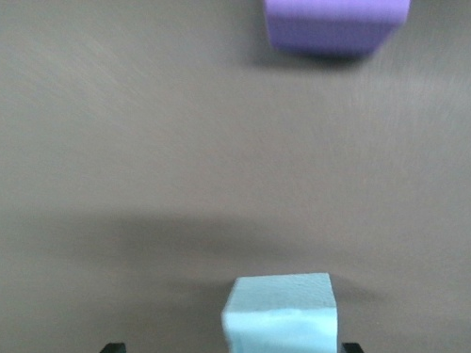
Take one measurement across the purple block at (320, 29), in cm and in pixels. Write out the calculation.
True span ~ 6.6 cm
Edges: (267, 29), (397, 29)
Span in pixels = 397 - 267 = 130 px
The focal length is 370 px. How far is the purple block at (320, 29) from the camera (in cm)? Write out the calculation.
Depth = focal length * true span / span in pixels = 370 * 6.6 / 130 = 18.8 cm
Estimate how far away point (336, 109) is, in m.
0.221
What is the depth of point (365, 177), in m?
0.227
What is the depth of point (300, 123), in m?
0.224
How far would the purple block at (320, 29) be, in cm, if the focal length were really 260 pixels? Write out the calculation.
Depth = focal length * true span / span in pixels = 260 * 6.6 / 130 = 13.2 cm
